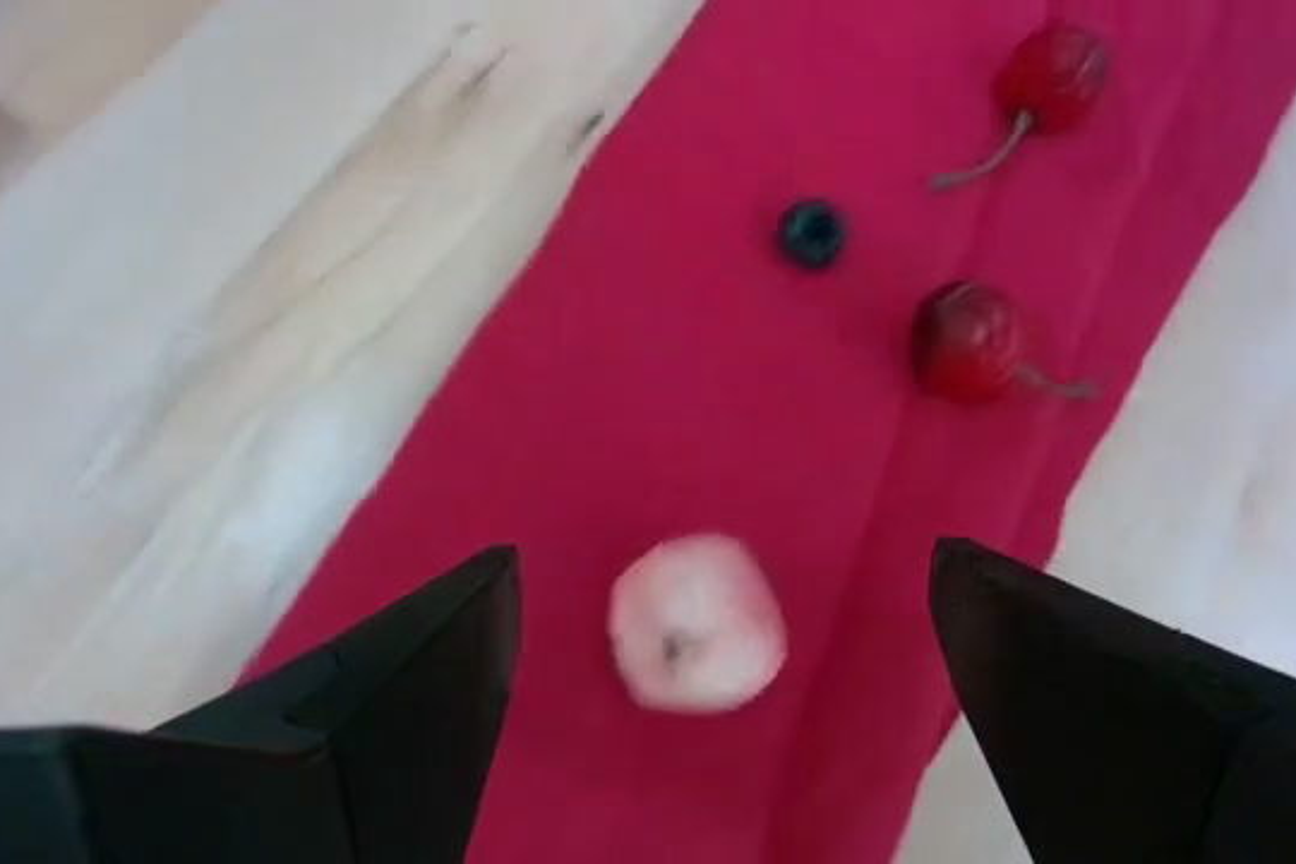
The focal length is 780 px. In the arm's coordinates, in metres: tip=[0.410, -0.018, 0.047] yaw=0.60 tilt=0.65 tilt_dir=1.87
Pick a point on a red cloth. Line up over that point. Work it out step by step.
Red cloth: pixel (678, 397)
Spot straight below the gripper: (680, 588)
Gap right in the image: about 0.005 m
Gap up in the image: about 0.041 m
Image right, in the arm's axes = (cos(yaw), sin(yaw)) = (cos(0.60), sin(0.60)) = (0.825, 0.565)
Image up, in the arm's axes = (-sin(yaw), cos(yaw)) = (-0.565, 0.825)
Move = gap right * image right + gap up * image up = 0.005 * (0.825, 0.565) + 0.041 * (-0.565, 0.825) = (-0.019, 0.037) m
Goal = tip + move = (0.410, -0.018) + (-0.019, 0.037) = (0.391, 0.019) m
Distance to move = sqrt((-0.019)^2 + 0.037^2) = 0.042 m
Already lined up (within 0.02 m)? 0.042 >= 0.02, so no
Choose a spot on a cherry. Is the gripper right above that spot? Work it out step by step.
Cherry: pixel (966, 332)
Spot straight below the gripper: (680, 588)
Gap right in the image: about 0.063 m
Gap up in the image: about 0.054 m
Image right, in the arm's axes = (cos(yaw), sin(yaw)) = (cos(0.60), sin(0.60)) = (0.825, 0.565)
Image up, in the arm's axes = (-sin(yaw), cos(yaw)) = (-0.565, 0.825)
Move = gap right * image right + gap up * image up = 0.063 * (0.825, 0.565) + 0.054 * (-0.565, 0.825) = (0.021, 0.080) m
Goal = tip + move = (0.410, -0.018) + (0.021, 0.080) = (0.431, 0.062) m
Distance to move = sqrt(0.021^2 + 0.080^2) = 0.083 m
Lined up (within 0.02 m)? 0.083 >= 0.02, so no
